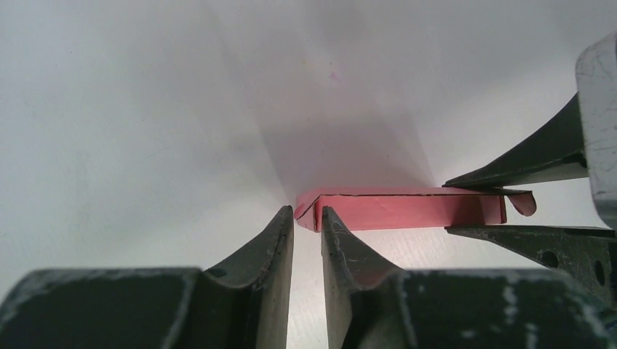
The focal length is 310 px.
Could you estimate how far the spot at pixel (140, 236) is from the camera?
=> 24 centimeters.
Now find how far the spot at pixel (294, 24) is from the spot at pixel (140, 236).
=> 22 centimeters.
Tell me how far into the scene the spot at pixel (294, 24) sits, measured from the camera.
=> 27 centimeters.
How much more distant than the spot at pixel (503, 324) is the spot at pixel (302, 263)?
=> 23 centimeters.
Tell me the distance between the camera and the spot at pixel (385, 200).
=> 19 centimeters.
